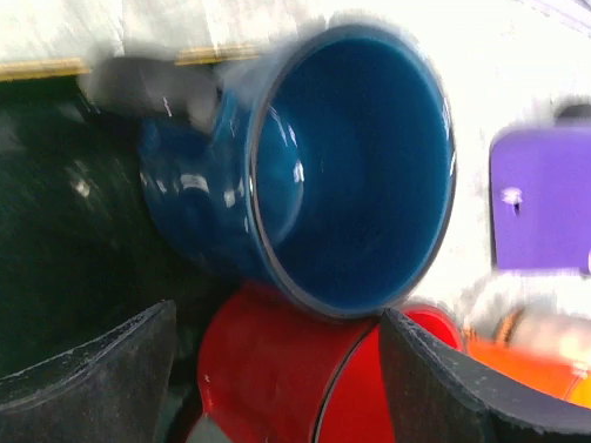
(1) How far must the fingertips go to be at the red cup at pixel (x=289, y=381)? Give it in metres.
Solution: Around 0.023 metres to the red cup at pixel (x=289, y=381).
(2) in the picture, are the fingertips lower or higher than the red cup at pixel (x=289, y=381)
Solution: The fingertips are higher in the picture.
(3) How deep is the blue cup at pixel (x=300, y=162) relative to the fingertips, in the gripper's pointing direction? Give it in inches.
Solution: Approx. 3.4 inches.
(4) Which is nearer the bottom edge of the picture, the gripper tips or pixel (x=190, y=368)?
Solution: Pixel (x=190, y=368) is closer to the bottom edge than the gripper tips.
